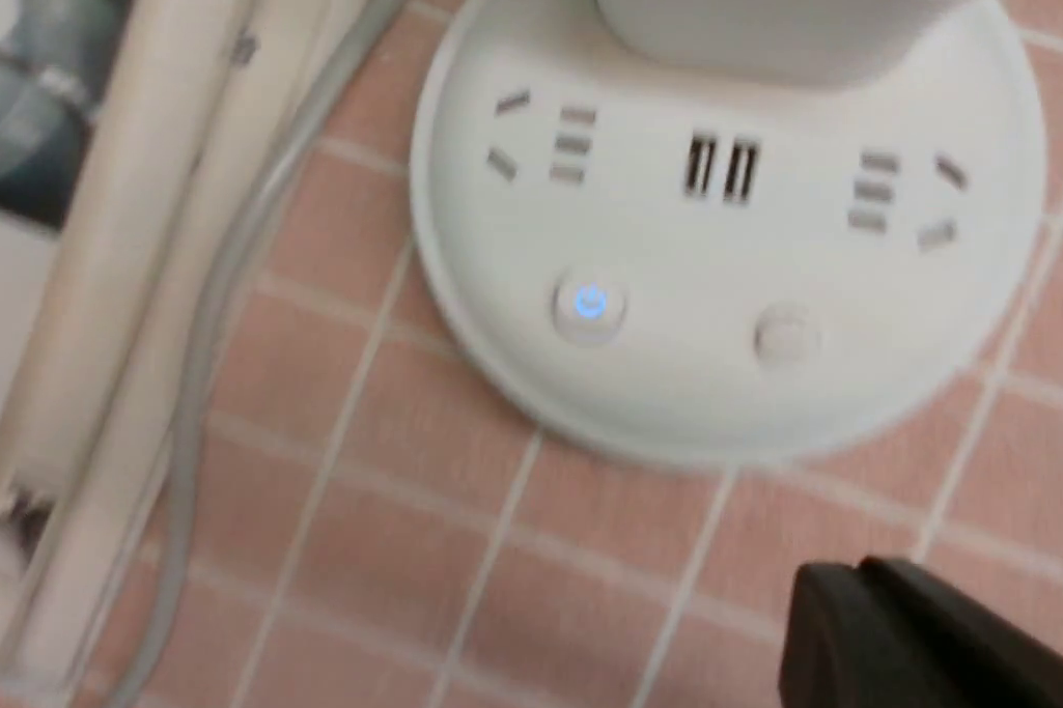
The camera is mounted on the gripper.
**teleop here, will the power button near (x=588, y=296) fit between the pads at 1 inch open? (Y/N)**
Y

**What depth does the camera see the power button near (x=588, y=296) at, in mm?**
202 millimeters

